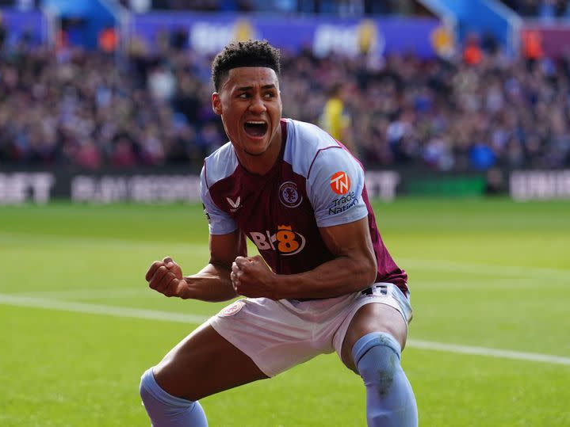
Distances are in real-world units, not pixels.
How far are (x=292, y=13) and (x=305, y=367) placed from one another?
34.6 meters

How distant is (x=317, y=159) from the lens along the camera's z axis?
5017 millimetres

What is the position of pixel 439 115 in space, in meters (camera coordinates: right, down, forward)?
(4.99, -3.17, 36.79)

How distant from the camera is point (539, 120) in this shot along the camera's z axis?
1483 inches

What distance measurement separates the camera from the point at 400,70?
37.9 m

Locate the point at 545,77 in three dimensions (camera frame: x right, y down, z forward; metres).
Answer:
(9.13, -4.78, 39.95)

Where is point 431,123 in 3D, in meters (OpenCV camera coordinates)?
(4.59, -2.83, 35.66)

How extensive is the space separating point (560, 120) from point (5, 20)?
1797 centimetres

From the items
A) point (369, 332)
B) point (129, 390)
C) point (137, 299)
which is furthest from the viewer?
point (137, 299)

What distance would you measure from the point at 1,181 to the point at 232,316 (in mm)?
24526

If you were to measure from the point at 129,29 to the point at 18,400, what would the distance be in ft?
98.0

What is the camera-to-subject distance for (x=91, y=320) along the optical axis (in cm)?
1049

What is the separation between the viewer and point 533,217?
998 inches

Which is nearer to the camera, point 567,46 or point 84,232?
point 84,232

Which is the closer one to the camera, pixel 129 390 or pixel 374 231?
pixel 374 231

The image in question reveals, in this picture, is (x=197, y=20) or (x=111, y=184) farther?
(x=197, y=20)

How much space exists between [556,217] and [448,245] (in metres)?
7.92

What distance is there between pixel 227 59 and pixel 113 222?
1894 cm

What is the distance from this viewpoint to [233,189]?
5.33 metres

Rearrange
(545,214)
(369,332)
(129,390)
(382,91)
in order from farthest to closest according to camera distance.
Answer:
(382,91) → (545,214) → (129,390) → (369,332)

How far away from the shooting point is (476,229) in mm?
21811

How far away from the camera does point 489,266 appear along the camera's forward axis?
49.9 feet

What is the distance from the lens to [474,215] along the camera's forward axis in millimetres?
25973
